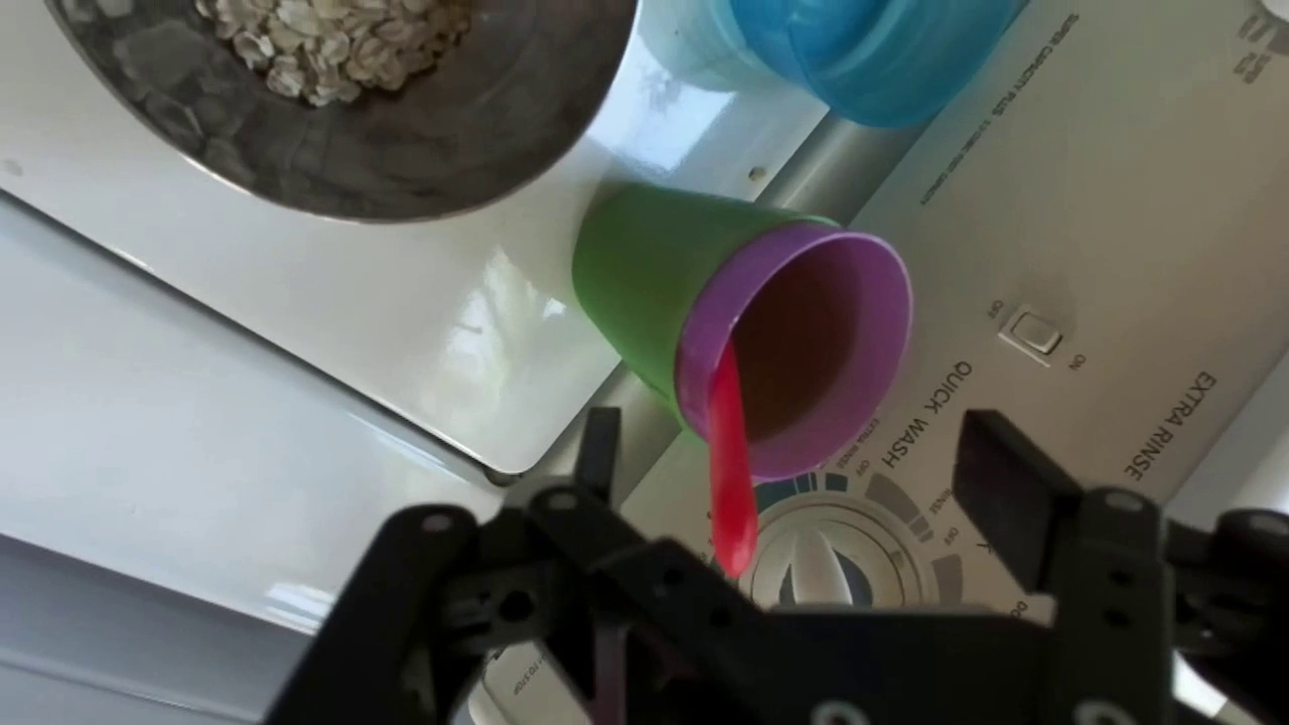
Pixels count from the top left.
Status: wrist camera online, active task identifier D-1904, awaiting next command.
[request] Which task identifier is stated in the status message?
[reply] The active task identifier is D-1904.
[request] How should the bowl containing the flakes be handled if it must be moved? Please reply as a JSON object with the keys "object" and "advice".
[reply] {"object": "bowl containing flakes", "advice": "Grip the rim firmly, keep the bowl level and move it slowly so that the flakes do not spill."}
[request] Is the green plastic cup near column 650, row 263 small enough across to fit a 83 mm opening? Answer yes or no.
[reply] yes
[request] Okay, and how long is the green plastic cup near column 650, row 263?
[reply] 122 mm
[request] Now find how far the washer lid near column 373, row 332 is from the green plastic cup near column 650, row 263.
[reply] 98 mm
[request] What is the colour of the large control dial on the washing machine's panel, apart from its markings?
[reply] The dial is mainly white or off-white.
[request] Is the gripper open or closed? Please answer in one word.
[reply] Open
